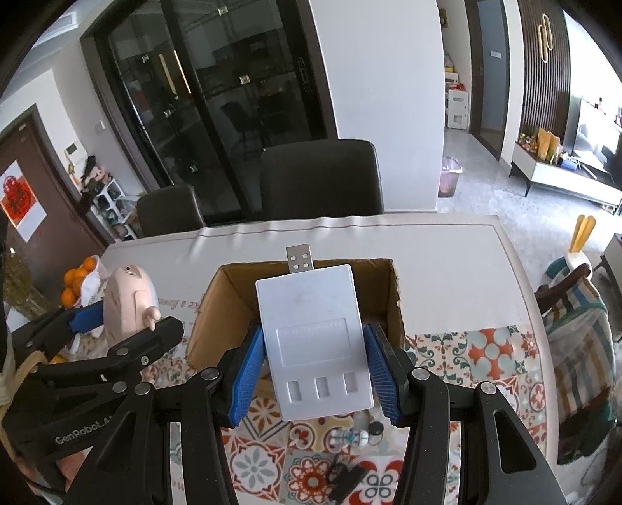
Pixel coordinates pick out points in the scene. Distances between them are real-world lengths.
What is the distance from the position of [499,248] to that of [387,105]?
36.82 inches

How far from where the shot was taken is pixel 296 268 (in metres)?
0.12

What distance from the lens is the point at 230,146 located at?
52.04 inches

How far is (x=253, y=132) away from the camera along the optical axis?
1.24 meters

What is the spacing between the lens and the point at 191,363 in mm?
224

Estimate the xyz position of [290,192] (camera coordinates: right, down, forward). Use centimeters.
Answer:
(-7.1, -22.8, 69.5)

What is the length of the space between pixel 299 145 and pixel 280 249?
0.34m

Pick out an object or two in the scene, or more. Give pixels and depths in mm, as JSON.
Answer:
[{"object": "white USB charger", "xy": [315, 342], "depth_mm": 106}, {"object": "cardboard box", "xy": [222, 310], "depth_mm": 306}, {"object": "patterned tablecloth", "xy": [486, 350], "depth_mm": 290}]

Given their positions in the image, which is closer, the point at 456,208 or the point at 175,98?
the point at 175,98

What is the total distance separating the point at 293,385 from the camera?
103mm

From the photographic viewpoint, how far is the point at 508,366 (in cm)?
26.0

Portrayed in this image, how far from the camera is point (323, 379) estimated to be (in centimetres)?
10.3

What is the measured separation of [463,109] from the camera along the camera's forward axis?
2.19 metres

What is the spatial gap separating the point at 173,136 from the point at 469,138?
3229 millimetres

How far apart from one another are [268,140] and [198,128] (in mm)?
499

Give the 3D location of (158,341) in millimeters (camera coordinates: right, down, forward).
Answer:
(-84, 39, 104)

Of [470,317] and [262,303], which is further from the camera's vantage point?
[470,317]

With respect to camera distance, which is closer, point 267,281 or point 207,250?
point 267,281
